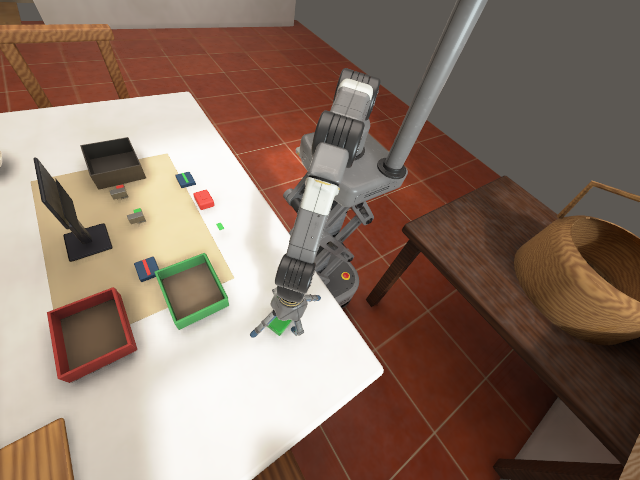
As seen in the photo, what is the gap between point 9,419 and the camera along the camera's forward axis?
1.758 feet

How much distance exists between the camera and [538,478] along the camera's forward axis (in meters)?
1.09

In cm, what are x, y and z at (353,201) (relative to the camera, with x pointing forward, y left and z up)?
(78.8, -9.5, 10.9)

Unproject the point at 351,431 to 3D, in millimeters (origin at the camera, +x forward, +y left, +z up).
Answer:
(1282, -145, -884)

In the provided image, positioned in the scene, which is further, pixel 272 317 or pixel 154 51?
pixel 154 51

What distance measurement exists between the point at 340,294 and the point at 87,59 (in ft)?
11.17

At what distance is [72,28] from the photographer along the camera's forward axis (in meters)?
1.20

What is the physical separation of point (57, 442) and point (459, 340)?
1.75 metres

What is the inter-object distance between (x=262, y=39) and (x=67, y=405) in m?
4.43

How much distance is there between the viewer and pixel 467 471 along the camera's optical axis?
49.98 inches

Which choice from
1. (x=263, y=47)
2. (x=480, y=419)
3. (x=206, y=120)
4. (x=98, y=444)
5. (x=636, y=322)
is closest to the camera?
(x=98, y=444)

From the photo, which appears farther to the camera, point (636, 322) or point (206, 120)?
point (206, 120)

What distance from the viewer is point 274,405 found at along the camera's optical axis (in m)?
0.63

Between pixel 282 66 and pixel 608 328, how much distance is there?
3.73 meters

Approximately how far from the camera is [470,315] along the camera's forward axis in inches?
69.43

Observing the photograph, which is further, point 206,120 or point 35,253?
point 206,120

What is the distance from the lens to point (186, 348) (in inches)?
26.11

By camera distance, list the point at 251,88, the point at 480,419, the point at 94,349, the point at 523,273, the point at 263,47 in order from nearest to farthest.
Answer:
the point at 94,349
the point at 523,273
the point at 480,419
the point at 251,88
the point at 263,47

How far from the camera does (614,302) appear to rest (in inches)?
32.47

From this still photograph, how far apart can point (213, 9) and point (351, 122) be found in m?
4.35

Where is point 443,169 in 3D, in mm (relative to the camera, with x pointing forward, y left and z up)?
(2681, -1192, 681)

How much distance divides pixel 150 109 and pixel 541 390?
243.8 centimetres

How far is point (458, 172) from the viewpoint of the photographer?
2696mm
